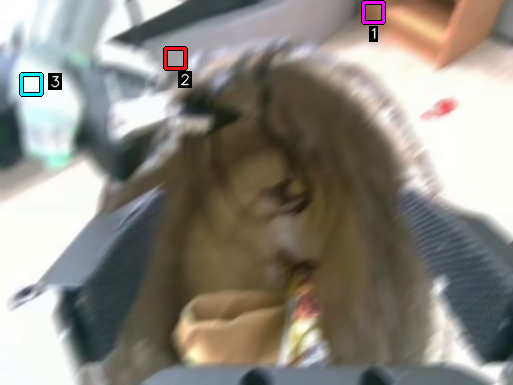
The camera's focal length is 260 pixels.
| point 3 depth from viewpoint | 16.8 centimeters. |
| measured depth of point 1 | 109.4 centimeters. |
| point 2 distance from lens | 78.3 centimeters. |
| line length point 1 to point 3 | 123.4 centimeters. |
